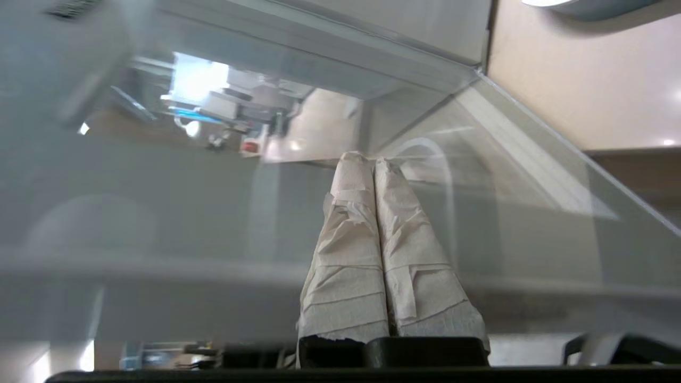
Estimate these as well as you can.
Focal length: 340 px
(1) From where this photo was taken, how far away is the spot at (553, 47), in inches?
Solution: about 15.6 in
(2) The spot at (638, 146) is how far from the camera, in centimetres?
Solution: about 30.3 cm
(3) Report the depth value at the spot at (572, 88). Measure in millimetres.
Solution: about 368 mm
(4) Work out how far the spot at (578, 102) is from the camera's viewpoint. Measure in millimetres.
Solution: about 361 mm
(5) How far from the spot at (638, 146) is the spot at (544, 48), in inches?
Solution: about 6.5 in
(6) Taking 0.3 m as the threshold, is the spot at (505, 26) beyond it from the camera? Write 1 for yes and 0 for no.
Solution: 1
